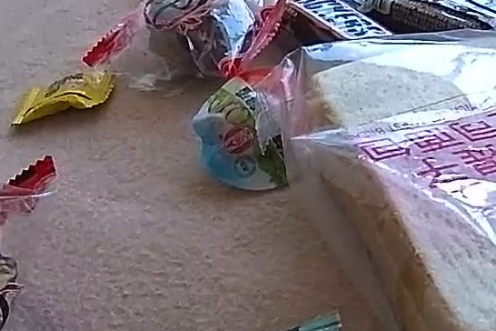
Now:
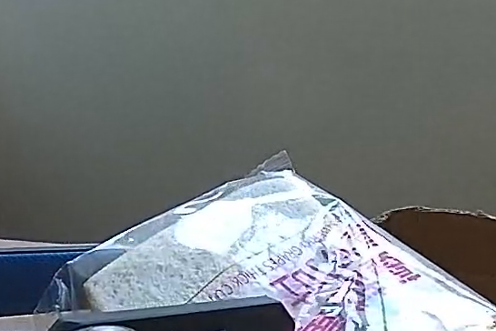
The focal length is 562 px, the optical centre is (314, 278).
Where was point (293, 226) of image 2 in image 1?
moved
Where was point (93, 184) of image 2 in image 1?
out of view
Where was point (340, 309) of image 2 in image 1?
moved
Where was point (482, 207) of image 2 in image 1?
out of view
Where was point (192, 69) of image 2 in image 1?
out of view
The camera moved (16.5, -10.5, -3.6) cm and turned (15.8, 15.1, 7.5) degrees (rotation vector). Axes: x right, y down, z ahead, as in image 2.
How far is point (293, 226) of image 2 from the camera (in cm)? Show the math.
Match in image 1: it moved, so can't triangulate
Depth ≈ 15.3 cm
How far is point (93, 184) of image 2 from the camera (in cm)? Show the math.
Match in image 1: out of view, so can't triangulate
Depth ≈ 78.7 cm
